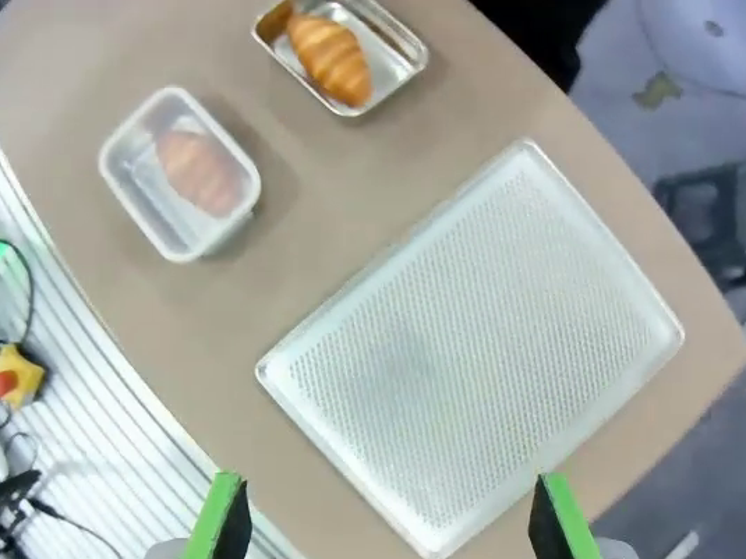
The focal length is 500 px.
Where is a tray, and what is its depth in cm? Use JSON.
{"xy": [472, 347], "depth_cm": 54.5}
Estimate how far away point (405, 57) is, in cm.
52.1
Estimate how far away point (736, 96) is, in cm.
138.1
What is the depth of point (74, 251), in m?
0.548
